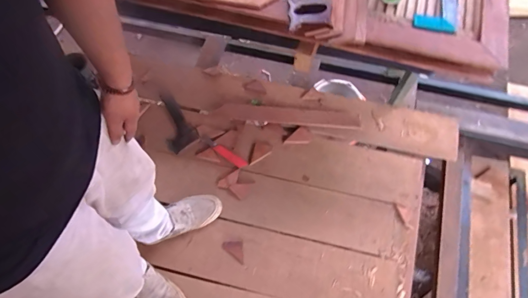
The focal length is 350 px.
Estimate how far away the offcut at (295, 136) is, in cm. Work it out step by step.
Endpoints: (285, 139), (311, 139)
Actual size ≈ 10.3 cm
Apparent size = 311 − 285 = 26 px
Depth = focal length × actual size ÷ apparent size = 350 × 10.3 ÷ 26 = 138.7 cm
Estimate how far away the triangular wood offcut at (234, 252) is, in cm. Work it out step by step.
Endpoints: (241, 240), (241, 264)
Actual size ≈ 8.1 cm
Apparent size = 264 − 240 = 24 px
Depth = focal length × actual size ÷ apparent size = 350 × 8.1 ÷ 24 = 118.1 cm
